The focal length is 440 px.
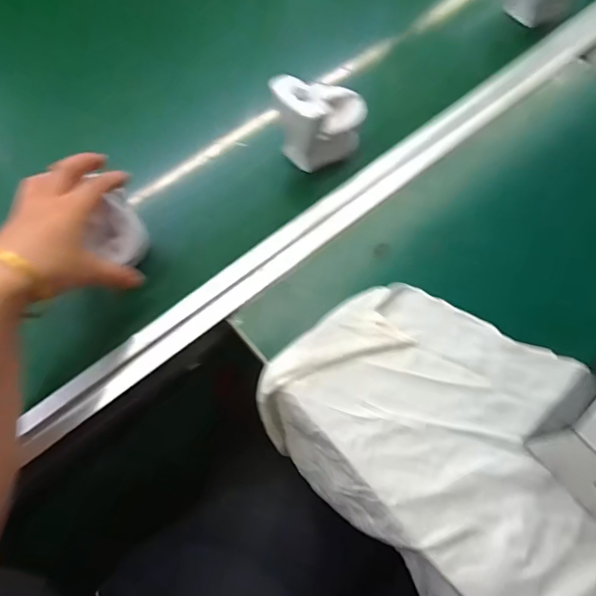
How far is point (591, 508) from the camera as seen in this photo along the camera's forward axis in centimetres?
36.7

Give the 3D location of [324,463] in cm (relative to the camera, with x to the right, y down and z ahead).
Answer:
(2.6, 16.2, 42.9)

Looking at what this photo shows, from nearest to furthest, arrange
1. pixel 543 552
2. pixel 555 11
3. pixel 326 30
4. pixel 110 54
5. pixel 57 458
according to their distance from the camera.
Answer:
pixel 543 552, pixel 57 458, pixel 555 11, pixel 110 54, pixel 326 30

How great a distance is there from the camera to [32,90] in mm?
1291

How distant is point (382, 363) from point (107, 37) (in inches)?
57.48

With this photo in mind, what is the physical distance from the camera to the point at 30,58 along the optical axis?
123.8cm

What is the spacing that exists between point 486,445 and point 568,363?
11.8cm

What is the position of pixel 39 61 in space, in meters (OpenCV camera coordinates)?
(-0.739, -0.676, 1.266)

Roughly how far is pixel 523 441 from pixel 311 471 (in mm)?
209

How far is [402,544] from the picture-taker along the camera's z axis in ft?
1.219

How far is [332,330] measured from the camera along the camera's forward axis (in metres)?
0.430

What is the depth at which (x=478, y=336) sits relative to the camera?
0.431 m

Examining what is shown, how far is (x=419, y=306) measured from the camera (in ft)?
1.454

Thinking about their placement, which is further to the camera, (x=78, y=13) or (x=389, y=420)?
(x=78, y=13)

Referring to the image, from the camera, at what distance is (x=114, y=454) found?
17.96 inches

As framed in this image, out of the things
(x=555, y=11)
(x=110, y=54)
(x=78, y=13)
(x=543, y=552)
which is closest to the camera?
(x=543, y=552)

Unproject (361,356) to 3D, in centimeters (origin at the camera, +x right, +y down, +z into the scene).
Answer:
(6.2, 5.7, 42.4)

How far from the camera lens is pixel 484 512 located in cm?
36.9

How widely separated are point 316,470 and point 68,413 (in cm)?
24.3

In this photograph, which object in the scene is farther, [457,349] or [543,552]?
[457,349]

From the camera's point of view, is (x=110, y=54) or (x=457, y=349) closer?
(x=457, y=349)

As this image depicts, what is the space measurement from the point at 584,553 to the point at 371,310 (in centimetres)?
26.5

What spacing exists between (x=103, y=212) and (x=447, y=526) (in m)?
0.408
